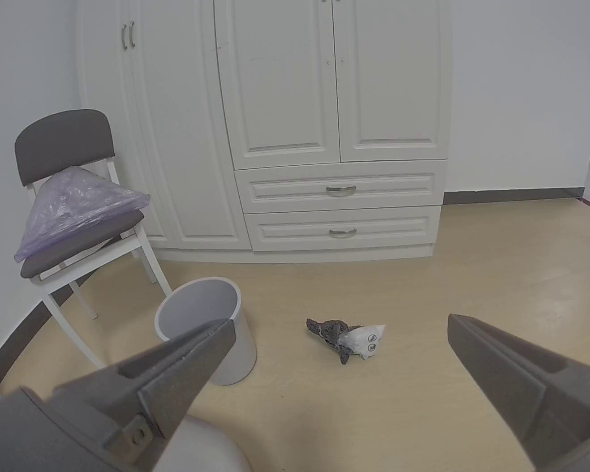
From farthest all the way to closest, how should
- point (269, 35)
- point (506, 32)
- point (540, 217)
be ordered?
point (540, 217) → point (506, 32) → point (269, 35)

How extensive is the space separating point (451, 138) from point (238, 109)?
3.944 ft

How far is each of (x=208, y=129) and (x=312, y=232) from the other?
56.4cm

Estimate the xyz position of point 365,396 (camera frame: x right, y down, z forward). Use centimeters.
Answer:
(16.5, 42.1, 52.6)

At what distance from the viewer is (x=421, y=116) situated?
633 millimetres

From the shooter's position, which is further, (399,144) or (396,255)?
(396,255)

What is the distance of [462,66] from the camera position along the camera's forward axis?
34.31 inches

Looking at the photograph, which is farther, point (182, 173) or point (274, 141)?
point (182, 173)

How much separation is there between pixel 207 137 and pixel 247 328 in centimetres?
66.5

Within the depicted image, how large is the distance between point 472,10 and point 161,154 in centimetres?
176.9

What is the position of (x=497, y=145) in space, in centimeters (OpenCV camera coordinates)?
(126.6, -54.8, 104.6)

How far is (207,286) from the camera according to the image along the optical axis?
66.0 cm

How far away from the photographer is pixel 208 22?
582 mm

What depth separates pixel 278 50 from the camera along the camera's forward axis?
0.608 meters

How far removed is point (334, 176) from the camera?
2.633ft

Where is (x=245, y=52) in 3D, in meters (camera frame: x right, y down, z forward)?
(-0.188, -0.590, 0.625)

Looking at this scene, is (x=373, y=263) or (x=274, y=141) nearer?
(x=274, y=141)

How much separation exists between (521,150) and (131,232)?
6.763 feet

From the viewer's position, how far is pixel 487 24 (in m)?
0.680

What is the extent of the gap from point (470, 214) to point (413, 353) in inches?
40.96

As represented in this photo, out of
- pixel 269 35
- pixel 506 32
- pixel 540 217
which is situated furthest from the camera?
pixel 540 217

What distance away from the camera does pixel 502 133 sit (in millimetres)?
997

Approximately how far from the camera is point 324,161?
0.782m
